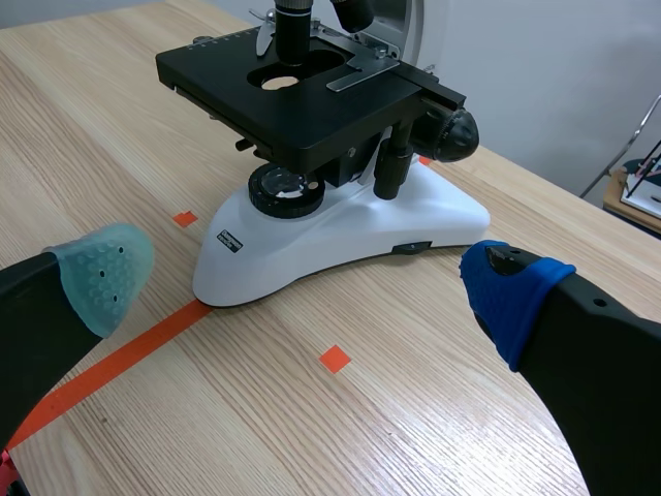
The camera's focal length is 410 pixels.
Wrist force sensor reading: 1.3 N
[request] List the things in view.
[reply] A microscope, a wooden table, orange-red tape markings and two gripper fingers with teal and blue coverings are in view.
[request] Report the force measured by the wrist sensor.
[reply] 1.3 N
[request] Okay, the spot at (x=219, y=192) versus the spot at (x=593, y=187): which one's closer to the camera?
[reply] the spot at (x=219, y=192)
[request] For this image, is the spot at (x=153, y=141) less than 100 cm away from the camera?
[reply] yep
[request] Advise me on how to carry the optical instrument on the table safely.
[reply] Use both hands, supporting the base.
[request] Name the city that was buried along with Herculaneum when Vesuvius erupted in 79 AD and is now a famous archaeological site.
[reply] The city was Pompeii.
[request] please estimate depth for the microscope near (x=341, y=207)
Give it in cm.
[reply] approximately 35.5 cm
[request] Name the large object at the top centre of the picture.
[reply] It is a microscope with a white base and a black stage.
